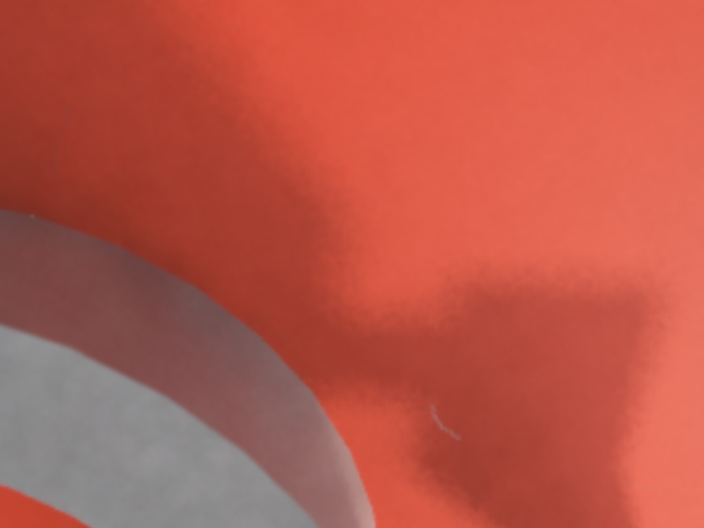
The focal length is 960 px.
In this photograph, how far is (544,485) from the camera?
0.119 metres

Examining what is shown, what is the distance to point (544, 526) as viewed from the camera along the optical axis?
0.122 metres

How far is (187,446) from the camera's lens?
87mm

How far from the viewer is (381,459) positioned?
0.117 metres
